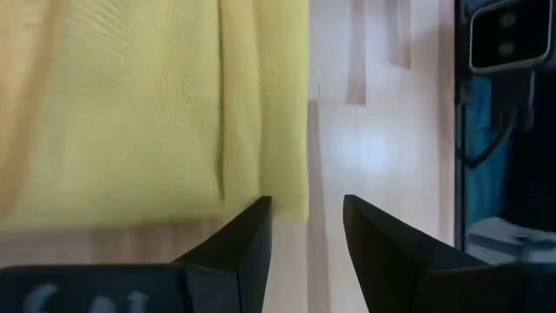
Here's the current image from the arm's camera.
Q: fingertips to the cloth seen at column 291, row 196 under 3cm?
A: yep
